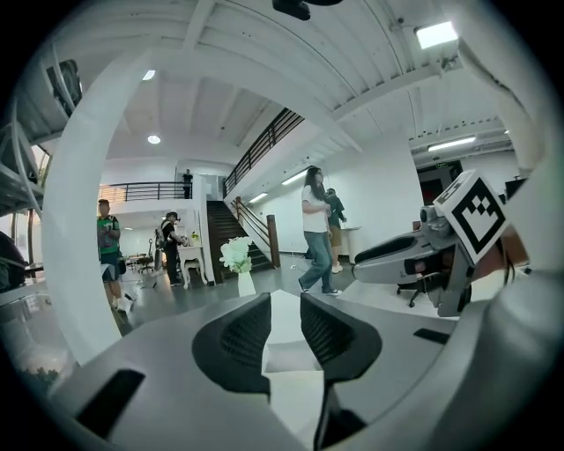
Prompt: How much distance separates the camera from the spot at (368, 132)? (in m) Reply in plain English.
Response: About 2.05 meters from the camera.

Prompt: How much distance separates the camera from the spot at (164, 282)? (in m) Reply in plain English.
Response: About 2.26 meters from the camera.

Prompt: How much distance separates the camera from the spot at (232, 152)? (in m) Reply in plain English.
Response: About 5.40 meters from the camera.

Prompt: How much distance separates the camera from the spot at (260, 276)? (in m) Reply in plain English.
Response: About 2.56 meters from the camera.

